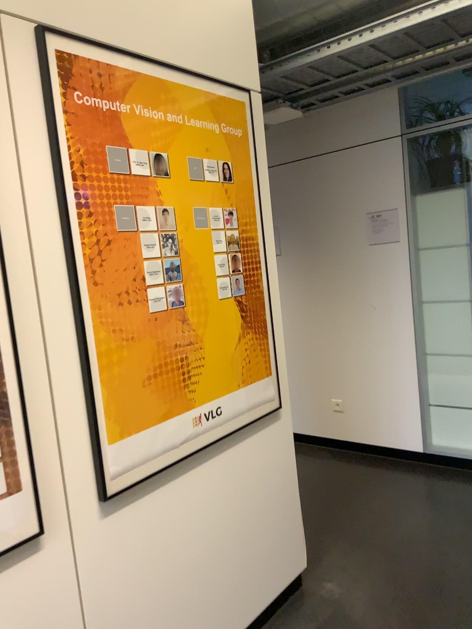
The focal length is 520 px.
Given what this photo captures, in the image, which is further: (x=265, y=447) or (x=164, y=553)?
(x=265, y=447)

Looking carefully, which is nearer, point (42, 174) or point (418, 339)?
point (42, 174)

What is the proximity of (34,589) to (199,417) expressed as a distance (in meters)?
0.70

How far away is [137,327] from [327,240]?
94.3 inches

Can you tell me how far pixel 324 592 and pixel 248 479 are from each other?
2.31 feet

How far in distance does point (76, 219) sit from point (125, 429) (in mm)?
627

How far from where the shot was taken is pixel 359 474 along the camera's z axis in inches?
136

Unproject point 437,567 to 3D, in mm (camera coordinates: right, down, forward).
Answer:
(924, 1186, 2381)

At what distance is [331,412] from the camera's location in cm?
389

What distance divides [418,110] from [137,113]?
2.57m

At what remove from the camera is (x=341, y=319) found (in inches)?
147

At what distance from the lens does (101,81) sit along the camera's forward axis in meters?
1.50

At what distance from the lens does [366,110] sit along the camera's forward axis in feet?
11.3

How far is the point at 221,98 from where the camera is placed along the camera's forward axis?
1.95 m

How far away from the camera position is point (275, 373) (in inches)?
86.7

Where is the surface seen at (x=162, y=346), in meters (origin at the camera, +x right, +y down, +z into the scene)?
(-0.23, 0.12, 1.66)

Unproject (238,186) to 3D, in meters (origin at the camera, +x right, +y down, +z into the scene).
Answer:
(0.01, -0.47, 2.02)

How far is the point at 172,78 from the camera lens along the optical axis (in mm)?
1717

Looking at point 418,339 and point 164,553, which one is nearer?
point 164,553

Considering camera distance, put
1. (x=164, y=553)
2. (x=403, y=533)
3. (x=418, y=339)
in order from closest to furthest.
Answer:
1. (x=164, y=553)
2. (x=403, y=533)
3. (x=418, y=339)

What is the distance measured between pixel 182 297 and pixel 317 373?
2.37 metres

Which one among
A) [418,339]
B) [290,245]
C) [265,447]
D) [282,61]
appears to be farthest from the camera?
[290,245]

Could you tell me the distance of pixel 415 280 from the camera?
3.44 m
